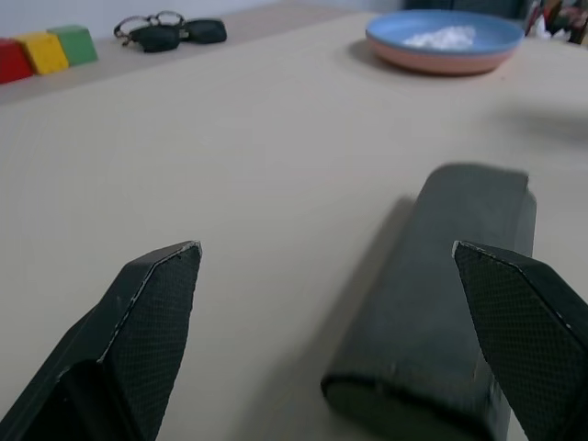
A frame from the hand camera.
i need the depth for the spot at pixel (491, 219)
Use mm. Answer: 173
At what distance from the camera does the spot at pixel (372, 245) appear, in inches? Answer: 8.3
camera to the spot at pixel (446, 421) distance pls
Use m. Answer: 0.101
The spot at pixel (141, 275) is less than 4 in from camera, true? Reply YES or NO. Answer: YES
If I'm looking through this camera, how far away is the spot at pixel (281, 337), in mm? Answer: 164
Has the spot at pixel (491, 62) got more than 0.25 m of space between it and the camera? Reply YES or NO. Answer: YES
